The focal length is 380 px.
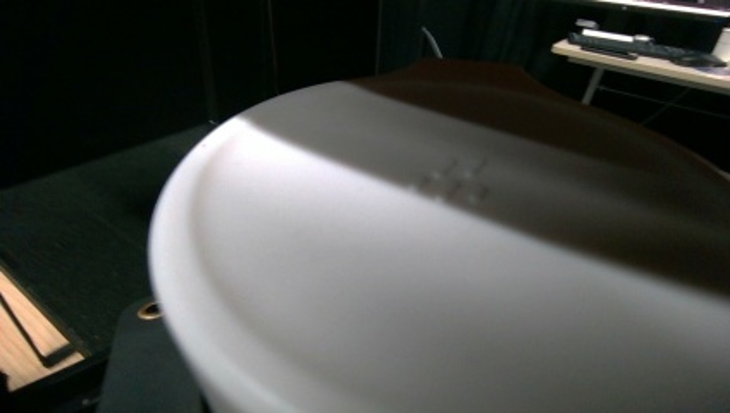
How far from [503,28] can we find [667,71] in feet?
2.570

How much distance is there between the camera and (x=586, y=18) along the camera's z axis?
1.449m

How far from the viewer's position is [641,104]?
1421mm

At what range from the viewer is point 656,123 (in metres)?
1.415

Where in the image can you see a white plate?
(414, 284)

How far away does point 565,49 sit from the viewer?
1157 millimetres

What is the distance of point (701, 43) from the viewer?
4.029 feet

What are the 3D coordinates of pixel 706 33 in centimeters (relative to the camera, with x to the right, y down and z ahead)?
(111.6, -56.3, 121.6)

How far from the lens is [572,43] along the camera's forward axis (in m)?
1.214

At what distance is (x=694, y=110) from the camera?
131.5 cm

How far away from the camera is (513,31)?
1661 millimetres

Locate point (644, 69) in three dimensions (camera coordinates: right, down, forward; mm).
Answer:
(817, -398, 1082)
